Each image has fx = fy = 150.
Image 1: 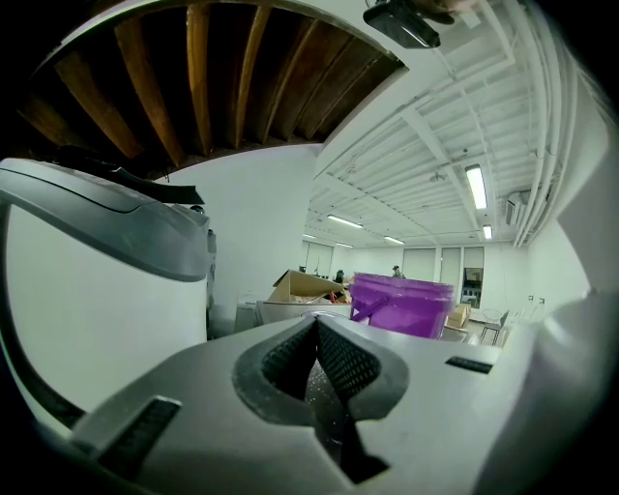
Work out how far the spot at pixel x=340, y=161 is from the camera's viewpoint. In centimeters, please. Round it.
approximately 204 centimetres
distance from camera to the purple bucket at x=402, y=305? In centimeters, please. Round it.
approximately 15 centimetres
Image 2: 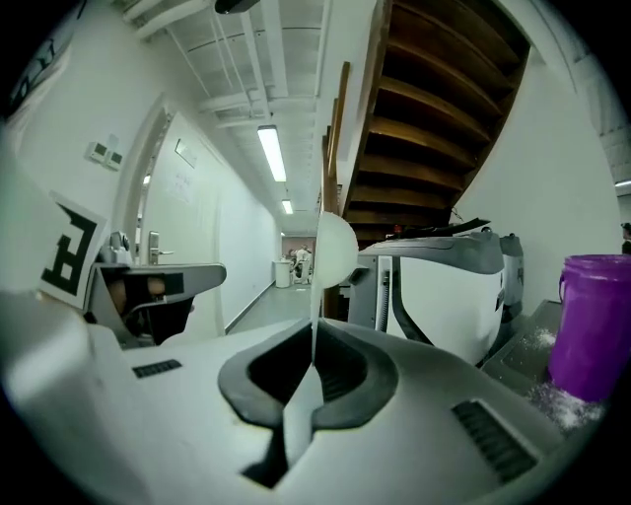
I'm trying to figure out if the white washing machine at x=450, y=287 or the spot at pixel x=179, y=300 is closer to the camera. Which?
the spot at pixel x=179, y=300
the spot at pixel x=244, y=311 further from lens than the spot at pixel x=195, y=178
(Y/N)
Y
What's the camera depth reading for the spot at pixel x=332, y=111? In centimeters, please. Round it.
approximately 109 centimetres
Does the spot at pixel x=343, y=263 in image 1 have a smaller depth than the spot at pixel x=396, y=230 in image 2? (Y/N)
N
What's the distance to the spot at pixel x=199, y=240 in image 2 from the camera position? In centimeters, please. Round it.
approximately 118 centimetres
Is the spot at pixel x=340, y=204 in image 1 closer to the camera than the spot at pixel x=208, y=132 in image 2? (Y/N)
N
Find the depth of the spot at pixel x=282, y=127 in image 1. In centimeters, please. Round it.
approximately 118 centimetres
